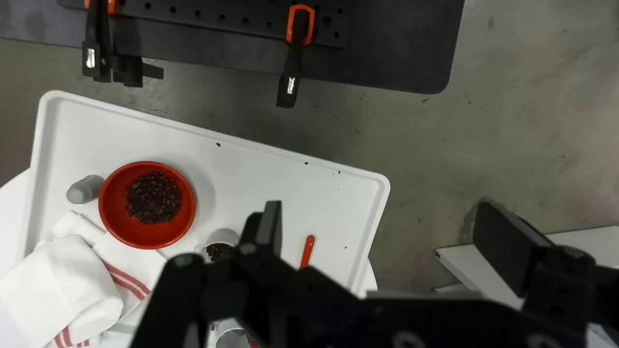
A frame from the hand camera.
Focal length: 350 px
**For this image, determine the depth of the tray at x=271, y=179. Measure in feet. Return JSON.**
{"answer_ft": 2.3}

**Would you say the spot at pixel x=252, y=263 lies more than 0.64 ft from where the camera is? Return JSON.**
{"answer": false}

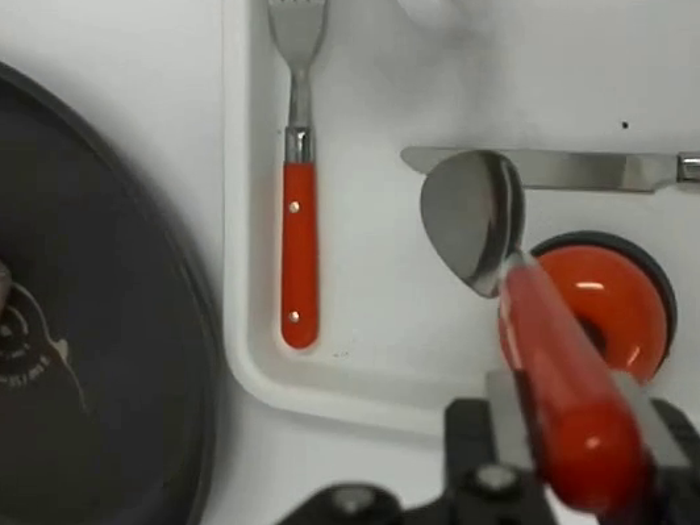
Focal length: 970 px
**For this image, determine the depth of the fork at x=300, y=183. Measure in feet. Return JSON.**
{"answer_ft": 1.4}

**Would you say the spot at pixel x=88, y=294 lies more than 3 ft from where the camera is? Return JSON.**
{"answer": false}

